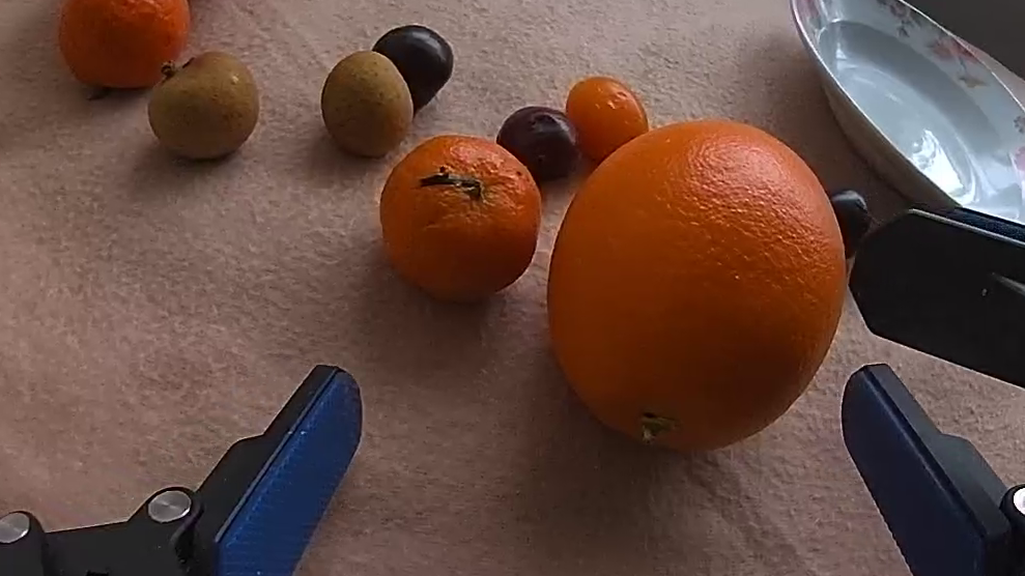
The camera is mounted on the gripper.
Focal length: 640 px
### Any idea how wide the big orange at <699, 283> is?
About 2.3 inches, judging by the image.

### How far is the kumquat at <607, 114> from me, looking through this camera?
Roughly 7.4 inches from the viewpoint.

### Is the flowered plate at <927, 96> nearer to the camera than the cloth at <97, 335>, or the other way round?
The cloth is the nearer one.

